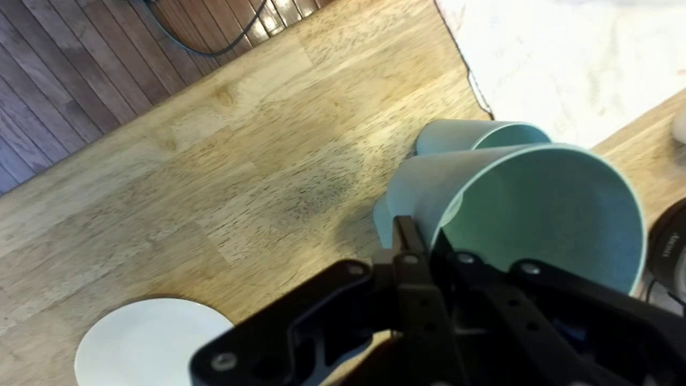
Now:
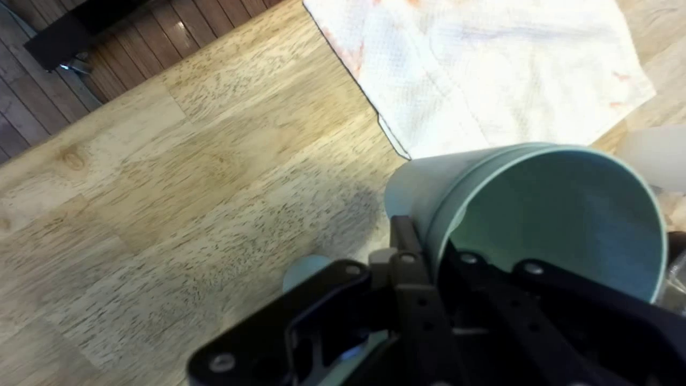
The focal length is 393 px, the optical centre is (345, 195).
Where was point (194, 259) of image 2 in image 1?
[307, 185]
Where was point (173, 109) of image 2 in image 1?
[303, 58]
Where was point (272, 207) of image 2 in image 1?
[371, 146]
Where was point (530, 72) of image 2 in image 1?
[610, 38]
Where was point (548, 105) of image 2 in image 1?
[620, 69]
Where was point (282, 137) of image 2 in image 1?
[387, 87]
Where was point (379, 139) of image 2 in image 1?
[466, 93]
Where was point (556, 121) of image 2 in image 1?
[625, 85]
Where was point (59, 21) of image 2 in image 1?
out of view
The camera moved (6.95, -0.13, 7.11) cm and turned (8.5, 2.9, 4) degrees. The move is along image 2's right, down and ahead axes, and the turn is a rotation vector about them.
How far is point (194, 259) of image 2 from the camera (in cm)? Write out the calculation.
Match in image 1: (307, 185)
Lens distortion: small
Without the rotation = (307, 185) rotated by (-8.5, -2.9, -4) degrees = (288, 247)
Parallax in x = 288 - 194 = 94 px
Pixels from centre = 288 - 345 = -57 px
Depth = (focal length × move right - pixels from centre × move ahead) / parallax = (393 × 6.95 - (-57) × 7.11) / 94 = (2731.35 - (-405.27)) / 94 = 3136.62 / 94 = 33.4 cm
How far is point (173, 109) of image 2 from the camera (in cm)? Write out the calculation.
Match in image 1: (303, 58)
Lens distortion: small
Without the rotation = (303, 58) rotated by (-8.5, -2.9, -4) degrees = (278, 124)
Parallax in x = 278 - 173 = 105 px
Pixels from centre = 278 - 345 = -67 px
Depth = (focal length × move right - pixels from centre × move ahead) / parallax = (393 × 6.95 - (-67) × 7.11) / 105 = (2731.35 - (-476.37)) / 105 = 3207.72 / 105 = 30.5 cm
